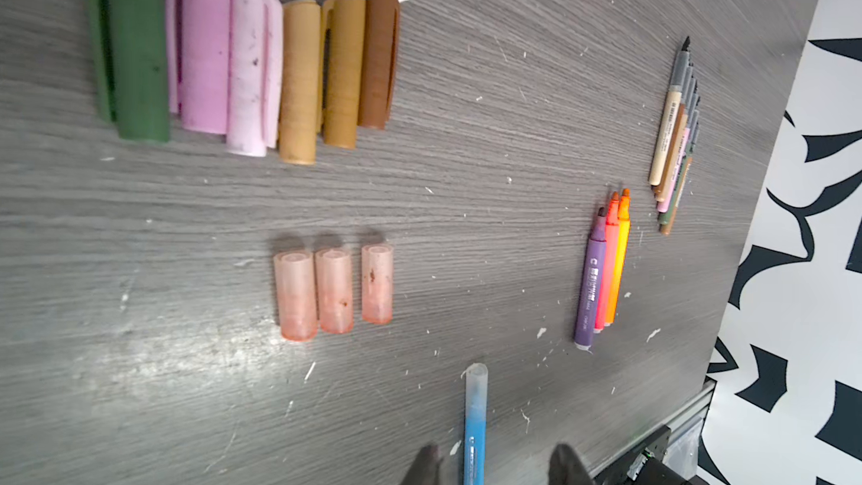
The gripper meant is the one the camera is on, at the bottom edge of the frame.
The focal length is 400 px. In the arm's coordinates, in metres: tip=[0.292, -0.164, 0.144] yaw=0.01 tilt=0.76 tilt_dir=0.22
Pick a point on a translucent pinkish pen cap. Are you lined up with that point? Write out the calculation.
Translucent pinkish pen cap: at (374, 254)
Spot straight below the gripper: (311, 302)
Gap right in the image: about 0.033 m
Gap up in the image: about 0.014 m
Image right, in the arm's axes = (cos(yaw), sin(yaw)) = (cos(0.01), sin(0.01)) = (1.000, 0.010)
Image up, in the arm's axes = (-sin(yaw), cos(yaw)) = (-0.010, 1.000)
Move = gap right * image right + gap up * image up = 0.033 * (1.000, 0.010) + 0.014 * (-0.010, 1.000) = (0.033, 0.014) m
New position = tip + move = (0.292, -0.164) + (0.033, 0.014) = (0.325, -0.150) m
Length of the move = sqrt(0.033^2 + 0.014^2) = 0.036 m
Lined up (within 0.02 m)? 0.036 >= 0.02, so no
